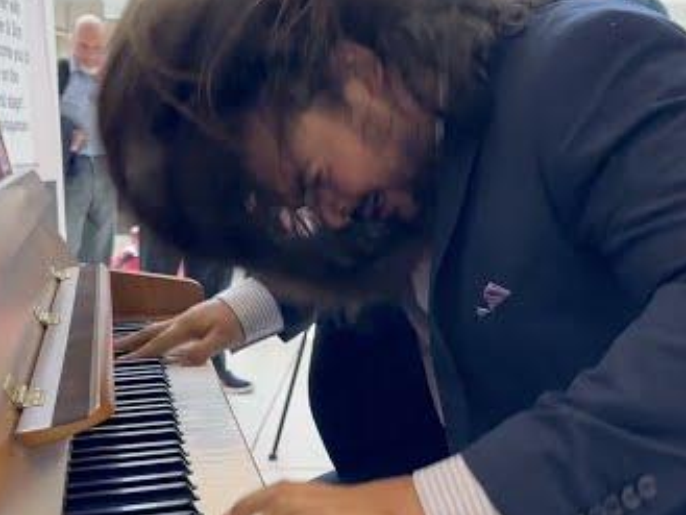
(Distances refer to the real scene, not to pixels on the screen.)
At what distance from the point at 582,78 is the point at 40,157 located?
111 inches

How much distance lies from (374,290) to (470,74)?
1.01 ft

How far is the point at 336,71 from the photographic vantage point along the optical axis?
101 centimetres

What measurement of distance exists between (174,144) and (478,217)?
33 centimetres

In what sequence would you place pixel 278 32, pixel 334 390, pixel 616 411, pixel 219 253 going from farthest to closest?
pixel 334 390 → pixel 219 253 → pixel 278 32 → pixel 616 411

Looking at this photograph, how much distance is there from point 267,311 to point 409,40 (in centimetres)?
80

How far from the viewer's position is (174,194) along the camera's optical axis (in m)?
1.14

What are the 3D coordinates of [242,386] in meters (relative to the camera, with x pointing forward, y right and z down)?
(4.55, -0.44, 0.57)

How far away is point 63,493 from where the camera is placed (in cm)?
101

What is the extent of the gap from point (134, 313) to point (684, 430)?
135 centimetres

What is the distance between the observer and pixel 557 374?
1.01m

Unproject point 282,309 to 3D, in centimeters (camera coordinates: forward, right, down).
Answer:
(173, -10, 9)

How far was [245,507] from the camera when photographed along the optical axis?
86 cm

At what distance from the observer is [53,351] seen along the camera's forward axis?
1241 millimetres

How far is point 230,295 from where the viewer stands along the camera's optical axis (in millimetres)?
1738

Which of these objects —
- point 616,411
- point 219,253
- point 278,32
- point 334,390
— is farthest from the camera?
point 334,390

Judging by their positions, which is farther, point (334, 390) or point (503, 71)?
point (334, 390)

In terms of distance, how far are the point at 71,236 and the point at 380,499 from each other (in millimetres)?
4274

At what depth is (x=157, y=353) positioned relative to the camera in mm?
1738

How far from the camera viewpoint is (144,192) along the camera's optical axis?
1.14m

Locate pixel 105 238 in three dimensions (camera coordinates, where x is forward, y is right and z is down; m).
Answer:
(5.50, -1.25, -0.10)

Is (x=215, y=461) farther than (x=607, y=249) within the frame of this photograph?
Yes

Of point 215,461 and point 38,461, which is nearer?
point 38,461
